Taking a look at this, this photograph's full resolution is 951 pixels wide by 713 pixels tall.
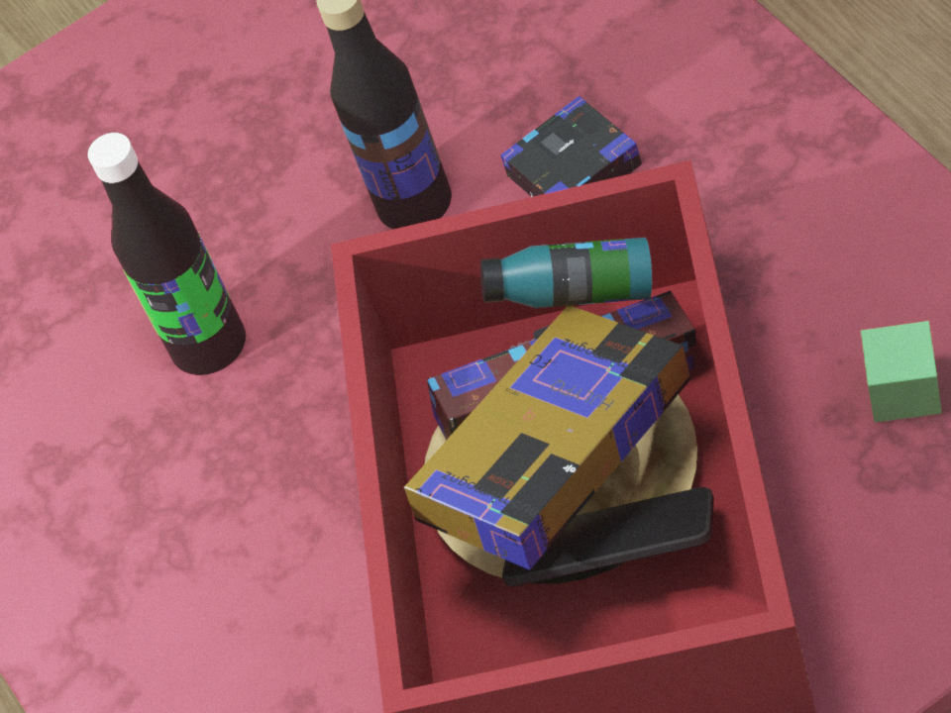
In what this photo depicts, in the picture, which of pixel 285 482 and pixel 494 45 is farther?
pixel 494 45

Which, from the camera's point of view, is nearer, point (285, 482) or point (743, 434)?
point (743, 434)

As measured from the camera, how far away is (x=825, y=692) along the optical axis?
5.636 feet

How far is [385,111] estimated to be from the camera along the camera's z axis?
6.251 ft

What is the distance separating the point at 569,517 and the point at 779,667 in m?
0.170

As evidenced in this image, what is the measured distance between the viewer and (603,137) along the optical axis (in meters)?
1.992

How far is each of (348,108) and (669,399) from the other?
0.332 metres

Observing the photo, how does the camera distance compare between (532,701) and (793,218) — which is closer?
(532,701)

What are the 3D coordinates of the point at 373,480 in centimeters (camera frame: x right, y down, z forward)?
(-6.7, 8.2, 174.3)

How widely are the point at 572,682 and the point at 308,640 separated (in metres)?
0.257

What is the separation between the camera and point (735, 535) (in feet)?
5.895

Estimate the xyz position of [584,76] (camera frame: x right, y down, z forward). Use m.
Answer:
(0.086, -0.219, 2.067)

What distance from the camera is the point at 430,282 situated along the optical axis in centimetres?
189.3

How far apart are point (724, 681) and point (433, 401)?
1.024ft

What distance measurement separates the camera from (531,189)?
6.546 ft

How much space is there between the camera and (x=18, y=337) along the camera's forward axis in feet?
6.688

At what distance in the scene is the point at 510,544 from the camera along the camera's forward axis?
1691mm

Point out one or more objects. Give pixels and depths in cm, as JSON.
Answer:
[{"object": "box", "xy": [571, 152], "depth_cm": 199.0}, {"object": "phone", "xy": [622, 536], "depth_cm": 176.3}]
